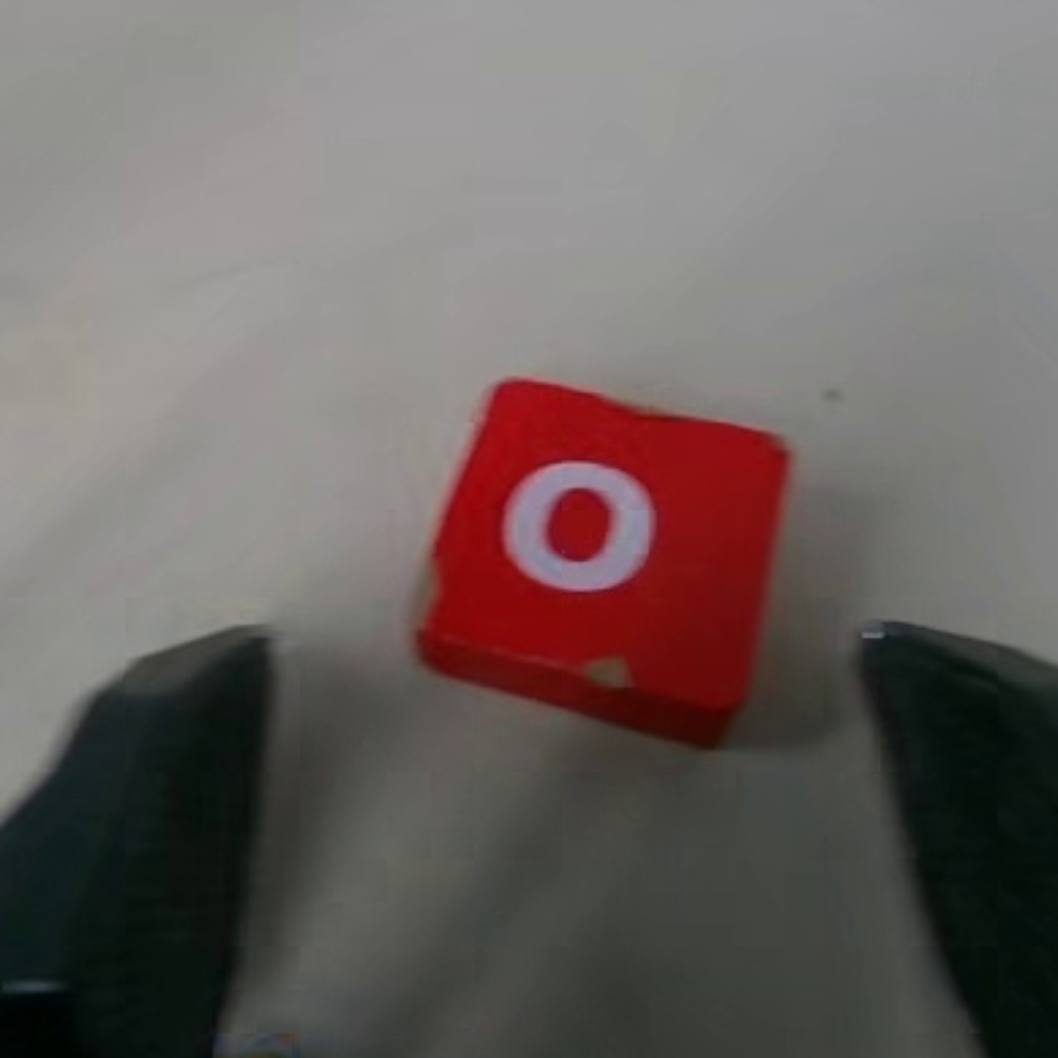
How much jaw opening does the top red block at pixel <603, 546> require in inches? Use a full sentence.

The real-world width of the top red block at pixel <603, 546> is close to 1.2 inches.

